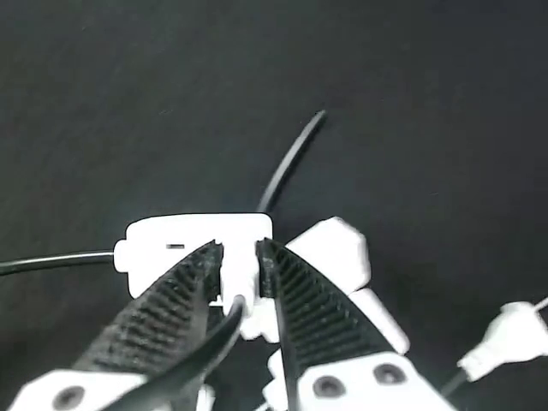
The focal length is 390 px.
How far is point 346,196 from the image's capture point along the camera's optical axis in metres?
0.187

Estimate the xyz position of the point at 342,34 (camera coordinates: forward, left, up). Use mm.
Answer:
(202, -38, 85)

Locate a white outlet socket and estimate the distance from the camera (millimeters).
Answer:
(167, 244), 144 millimeters

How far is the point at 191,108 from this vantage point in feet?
0.643

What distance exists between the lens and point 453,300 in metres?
0.178

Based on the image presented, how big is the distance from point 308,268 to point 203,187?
0.088m

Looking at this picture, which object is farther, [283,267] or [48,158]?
[48,158]

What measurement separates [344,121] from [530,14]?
11.6 centimetres

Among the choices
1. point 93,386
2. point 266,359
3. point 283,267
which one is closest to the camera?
point 93,386

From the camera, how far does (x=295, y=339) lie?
90 mm

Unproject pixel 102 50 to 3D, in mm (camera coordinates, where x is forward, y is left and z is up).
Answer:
(202, 86, 77)

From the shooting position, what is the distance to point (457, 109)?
19.4 cm

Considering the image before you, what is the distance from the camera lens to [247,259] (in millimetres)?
127

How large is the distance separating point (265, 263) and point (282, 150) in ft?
0.265

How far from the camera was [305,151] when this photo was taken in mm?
191

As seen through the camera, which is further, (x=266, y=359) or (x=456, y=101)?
(x=456, y=101)

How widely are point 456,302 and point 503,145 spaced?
8.0 centimetres

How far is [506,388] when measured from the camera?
0.171m
